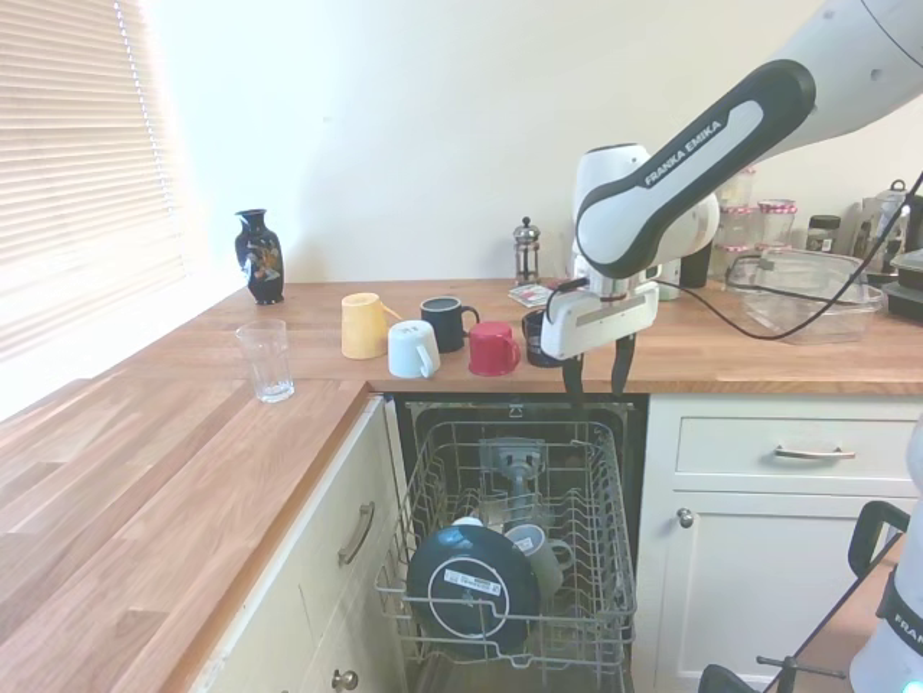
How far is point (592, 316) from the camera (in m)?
0.756
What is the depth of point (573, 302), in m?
0.724
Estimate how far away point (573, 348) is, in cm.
74.8
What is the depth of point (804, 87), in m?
0.462
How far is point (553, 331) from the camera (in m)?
0.731
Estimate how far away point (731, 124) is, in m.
0.494
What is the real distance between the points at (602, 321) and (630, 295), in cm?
5.9
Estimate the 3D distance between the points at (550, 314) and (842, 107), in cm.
36.0
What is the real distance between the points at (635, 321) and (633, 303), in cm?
2.6
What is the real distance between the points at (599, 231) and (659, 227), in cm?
6.1
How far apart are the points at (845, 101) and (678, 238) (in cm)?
18.9
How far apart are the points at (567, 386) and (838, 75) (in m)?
0.466
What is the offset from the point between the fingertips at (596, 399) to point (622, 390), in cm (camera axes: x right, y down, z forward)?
4.1, -1.2, 1.2
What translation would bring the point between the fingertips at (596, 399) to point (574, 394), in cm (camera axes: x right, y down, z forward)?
-4.0, -1.0, -4.1
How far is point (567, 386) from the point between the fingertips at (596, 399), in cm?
6.4
